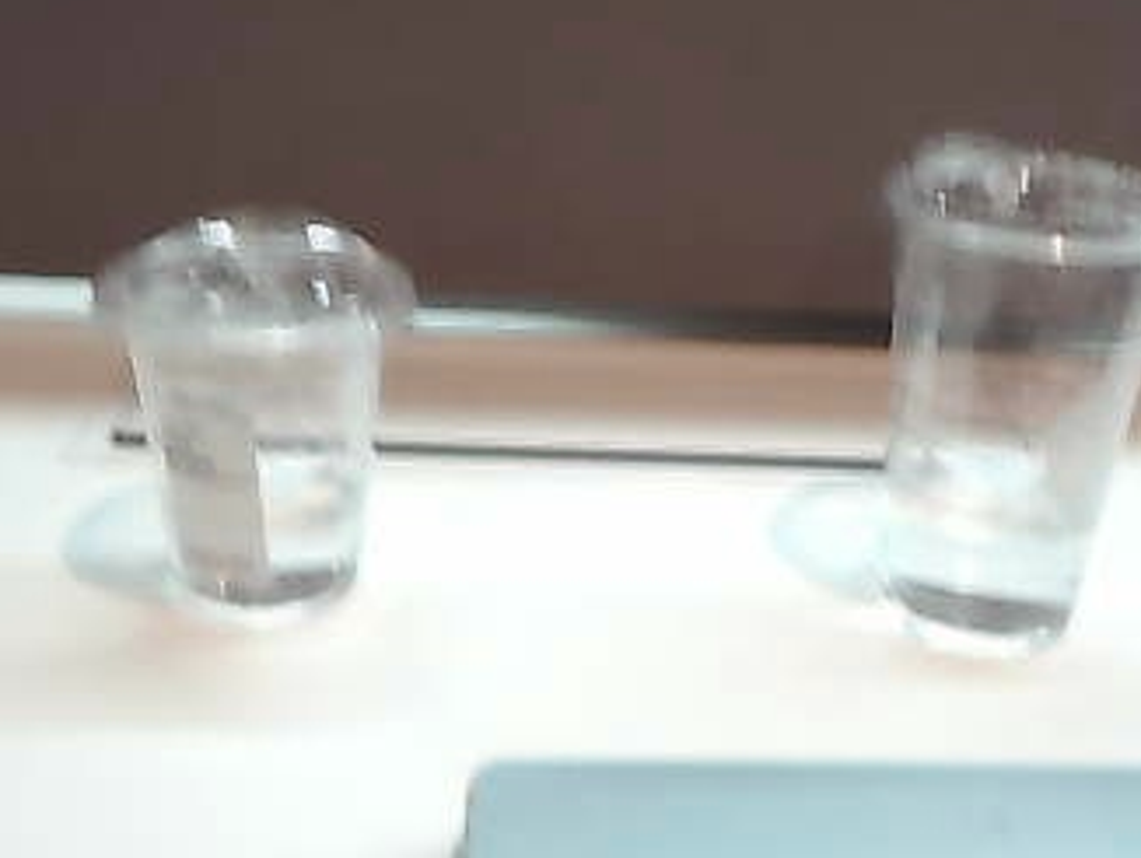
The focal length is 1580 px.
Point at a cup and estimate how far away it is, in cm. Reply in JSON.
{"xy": [1041, 257], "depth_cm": 45.3}
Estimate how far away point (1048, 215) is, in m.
0.47
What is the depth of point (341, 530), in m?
0.52
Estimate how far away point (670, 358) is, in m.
0.74
